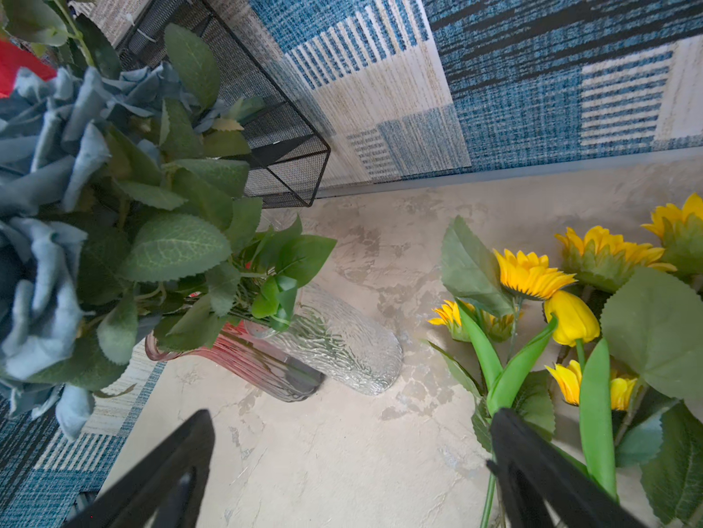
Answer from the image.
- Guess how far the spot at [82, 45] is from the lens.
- 0.218 m.
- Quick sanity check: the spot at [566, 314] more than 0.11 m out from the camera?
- Yes.
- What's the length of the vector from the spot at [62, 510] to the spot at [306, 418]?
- 0.637 m.
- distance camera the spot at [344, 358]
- 0.313 m.
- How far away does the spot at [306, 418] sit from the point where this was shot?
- 0.425 m.
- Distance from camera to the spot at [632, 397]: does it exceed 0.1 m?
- Yes.
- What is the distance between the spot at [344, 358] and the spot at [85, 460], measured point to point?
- 0.727 m.
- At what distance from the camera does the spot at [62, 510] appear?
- 0.625 m.
